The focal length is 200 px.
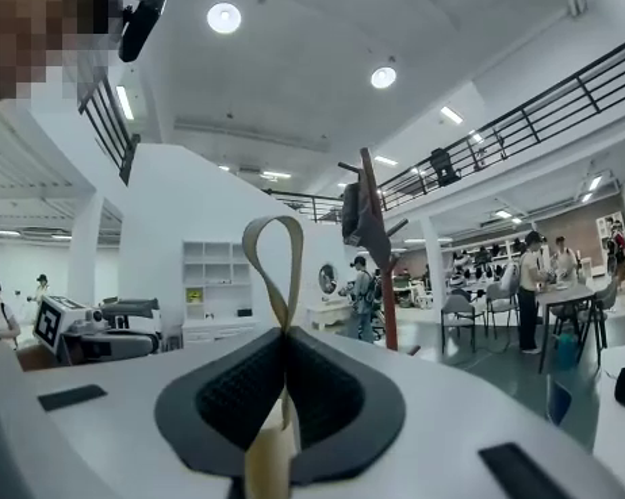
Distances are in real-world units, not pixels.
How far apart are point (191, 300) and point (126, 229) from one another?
4.510 feet

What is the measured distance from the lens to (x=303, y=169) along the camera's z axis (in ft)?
19.814

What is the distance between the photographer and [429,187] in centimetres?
410.5

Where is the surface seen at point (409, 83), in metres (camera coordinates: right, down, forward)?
(2.046, -3.272, 3.220)

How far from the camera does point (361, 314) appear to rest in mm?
3045

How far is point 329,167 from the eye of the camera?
5.954 m

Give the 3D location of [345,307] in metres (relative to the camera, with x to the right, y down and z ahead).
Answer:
(0.546, 0.950, 3.319)

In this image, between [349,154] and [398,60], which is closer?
[398,60]

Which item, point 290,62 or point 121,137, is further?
point 290,62

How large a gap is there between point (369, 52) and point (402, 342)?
508.1cm

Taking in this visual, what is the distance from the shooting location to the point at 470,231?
4.436 metres

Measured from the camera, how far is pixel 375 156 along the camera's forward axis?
5409 mm

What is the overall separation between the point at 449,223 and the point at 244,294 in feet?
14.930

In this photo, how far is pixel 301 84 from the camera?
134.31 inches

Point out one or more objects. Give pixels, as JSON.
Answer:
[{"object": "beige handle", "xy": [269, 465]}]

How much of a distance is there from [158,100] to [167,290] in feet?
11.935

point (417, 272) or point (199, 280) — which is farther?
point (417, 272)

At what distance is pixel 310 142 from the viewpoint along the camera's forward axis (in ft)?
16.865
